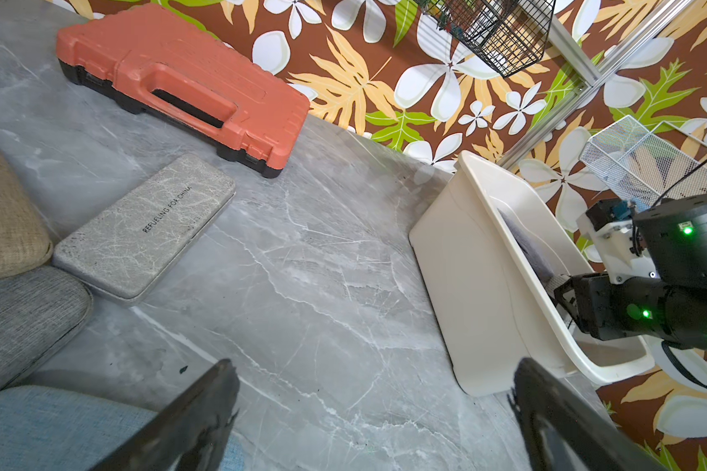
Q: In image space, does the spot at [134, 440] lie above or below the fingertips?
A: The spot at [134, 440] appears below the fingertips in the image.
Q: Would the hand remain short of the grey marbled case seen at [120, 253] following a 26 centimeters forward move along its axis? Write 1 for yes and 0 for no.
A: 0
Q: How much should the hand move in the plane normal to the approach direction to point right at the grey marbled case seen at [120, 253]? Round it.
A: It's 22 centimeters left and 5 centimeters down.
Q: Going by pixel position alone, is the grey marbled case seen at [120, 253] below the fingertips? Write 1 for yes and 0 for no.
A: 0.
